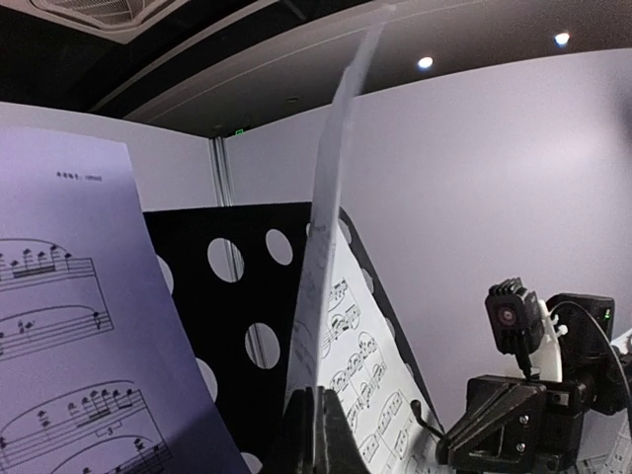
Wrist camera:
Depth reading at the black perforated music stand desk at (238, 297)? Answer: Approx. 6.0 inches
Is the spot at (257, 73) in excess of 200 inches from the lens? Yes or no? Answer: No
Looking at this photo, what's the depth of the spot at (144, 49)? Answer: Approx. 85.7 inches
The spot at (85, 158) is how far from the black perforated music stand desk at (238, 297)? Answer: Approx. 3.6 inches
